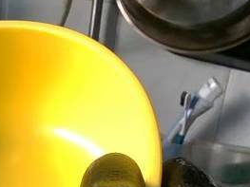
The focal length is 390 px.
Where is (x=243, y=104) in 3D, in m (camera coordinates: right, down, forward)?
(0.194, 0.020, 0.634)

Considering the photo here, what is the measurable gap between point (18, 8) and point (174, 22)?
0.260m

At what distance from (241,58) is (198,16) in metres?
0.104

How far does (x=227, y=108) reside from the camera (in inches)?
25.03

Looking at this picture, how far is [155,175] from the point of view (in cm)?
8.8

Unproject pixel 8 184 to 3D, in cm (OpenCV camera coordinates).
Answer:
(-4.5, 3.5, 14.5)

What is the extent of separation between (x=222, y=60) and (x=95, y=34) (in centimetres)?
20.3

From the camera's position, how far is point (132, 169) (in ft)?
0.286

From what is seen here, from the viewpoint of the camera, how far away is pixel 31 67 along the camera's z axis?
0.444 ft

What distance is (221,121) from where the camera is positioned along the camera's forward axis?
25.10 inches

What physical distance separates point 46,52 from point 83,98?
0.019 metres

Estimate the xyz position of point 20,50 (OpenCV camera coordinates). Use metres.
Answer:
(-0.036, -0.014, 0.132)

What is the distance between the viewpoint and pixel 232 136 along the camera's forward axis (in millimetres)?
638

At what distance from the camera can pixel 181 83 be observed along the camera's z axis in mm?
636

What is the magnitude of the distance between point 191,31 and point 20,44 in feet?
1.507

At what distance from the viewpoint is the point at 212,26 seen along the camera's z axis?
553mm

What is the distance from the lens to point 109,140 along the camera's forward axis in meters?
0.131
